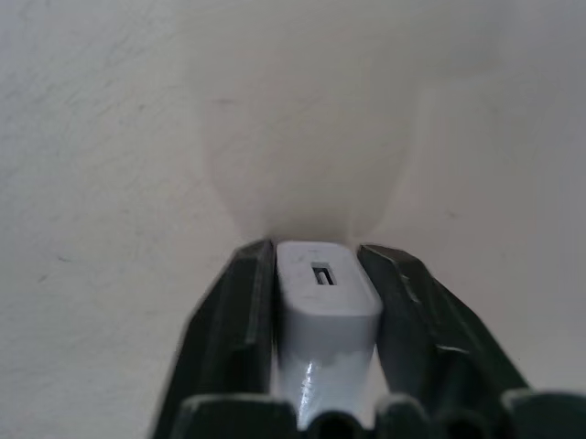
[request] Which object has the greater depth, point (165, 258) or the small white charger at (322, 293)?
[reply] Point (165, 258).
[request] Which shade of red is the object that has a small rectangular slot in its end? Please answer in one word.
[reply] White
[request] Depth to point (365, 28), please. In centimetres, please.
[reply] About 8.9 centimeters.
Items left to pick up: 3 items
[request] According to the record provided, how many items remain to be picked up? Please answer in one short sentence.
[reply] There are 3 items left to pick up.
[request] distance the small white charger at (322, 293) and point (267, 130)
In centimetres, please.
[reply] About 4.5 centimeters.
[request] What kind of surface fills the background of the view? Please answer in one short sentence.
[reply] The background is a plain, pale surface with faint marks and a soft shadow.
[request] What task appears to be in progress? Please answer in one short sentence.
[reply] The gripper appears to be grasping or holding a small object between its fingers.
